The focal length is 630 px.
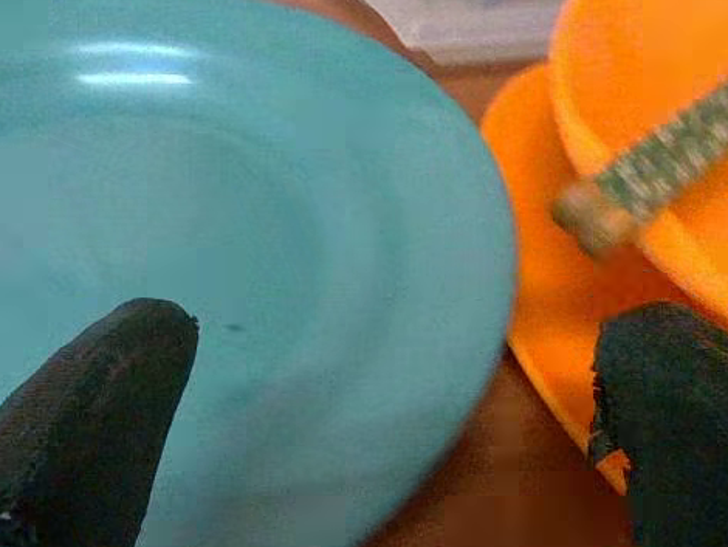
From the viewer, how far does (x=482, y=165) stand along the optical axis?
0.177 m

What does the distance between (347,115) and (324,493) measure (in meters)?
0.127

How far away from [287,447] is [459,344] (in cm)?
4.3

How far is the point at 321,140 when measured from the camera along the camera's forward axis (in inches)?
8.09

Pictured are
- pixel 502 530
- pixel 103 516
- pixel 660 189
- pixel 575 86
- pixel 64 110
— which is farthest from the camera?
pixel 64 110

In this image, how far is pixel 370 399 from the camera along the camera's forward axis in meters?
0.134

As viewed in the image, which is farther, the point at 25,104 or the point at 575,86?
the point at 25,104

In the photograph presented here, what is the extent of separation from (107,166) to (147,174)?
0.046ft

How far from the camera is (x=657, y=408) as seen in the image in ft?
0.270

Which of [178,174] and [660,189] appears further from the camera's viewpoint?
[178,174]

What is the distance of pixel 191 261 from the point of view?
0.179m

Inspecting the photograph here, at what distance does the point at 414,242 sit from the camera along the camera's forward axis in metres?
0.162

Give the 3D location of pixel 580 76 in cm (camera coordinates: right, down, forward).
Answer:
(5.6, -5.2, 16.3)

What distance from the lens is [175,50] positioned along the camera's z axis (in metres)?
0.230

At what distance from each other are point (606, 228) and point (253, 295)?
95 mm

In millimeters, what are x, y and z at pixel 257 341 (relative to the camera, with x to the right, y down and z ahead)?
(-27, 17, 159)

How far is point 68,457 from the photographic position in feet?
0.208

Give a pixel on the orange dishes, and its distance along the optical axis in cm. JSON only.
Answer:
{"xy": [694, 48], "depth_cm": 19.6}
